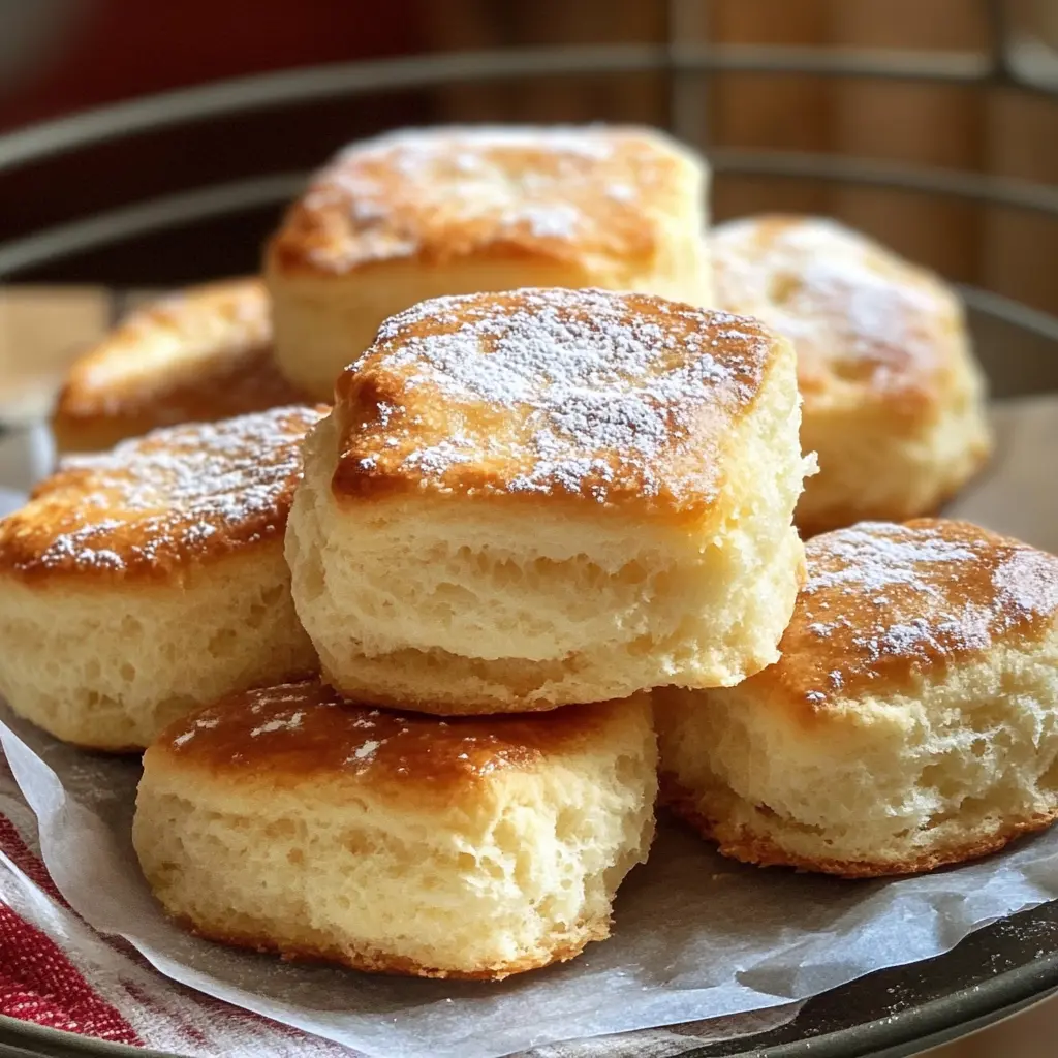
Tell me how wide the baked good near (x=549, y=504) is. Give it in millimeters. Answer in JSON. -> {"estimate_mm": 67}
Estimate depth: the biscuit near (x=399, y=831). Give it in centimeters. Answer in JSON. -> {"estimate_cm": 27.2}
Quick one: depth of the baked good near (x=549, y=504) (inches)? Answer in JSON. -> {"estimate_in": 10.7}
